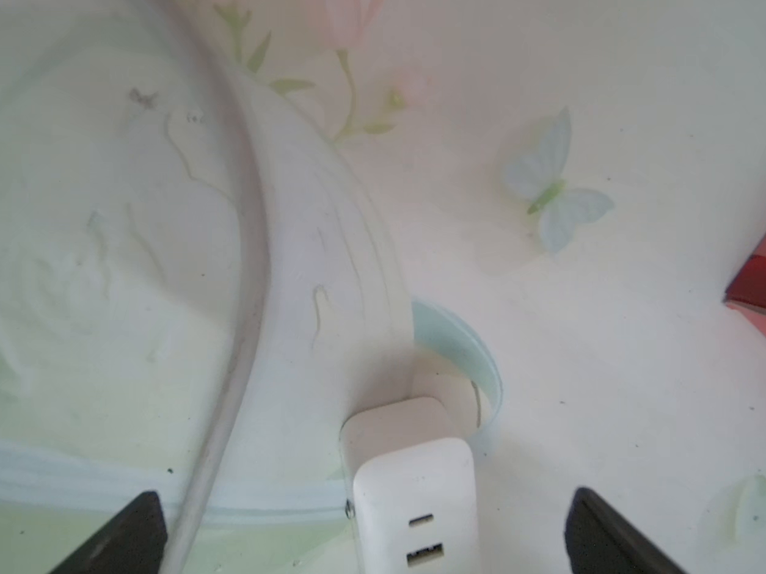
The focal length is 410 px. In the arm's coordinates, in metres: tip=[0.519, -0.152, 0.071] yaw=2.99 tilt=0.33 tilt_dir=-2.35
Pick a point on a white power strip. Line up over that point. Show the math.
White power strip: pixel (405, 454)
Spot straight below the gripper: (341, 405)
Gap right in the image: about 0.017 m
Gap up in the image: about -0.005 m
Image right, in the arm's axes = (cos(yaw), sin(yaw)) = (cos(2.99), sin(2.99)) = (-0.989, 0.151)
Image up, in the arm's axes = (-sin(yaw), cos(yaw)) = (-0.151, -0.989)
Move = gap right * image right + gap up * image up = 0.017 * (-0.989, 0.151) + (-0.005) * (-0.151, -0.989) = (-0.016, 0.008) m
Goal = tip + move = (0.519, -0.152) + (-0.016, 0.008) = (0.503, -0.144) m
Distance to move = sqrt((-0.016)^2 + 0.008^2) = 0.018 m
Lined up before the move (within 0.02 m)? 0.018 < 0.02, so yes
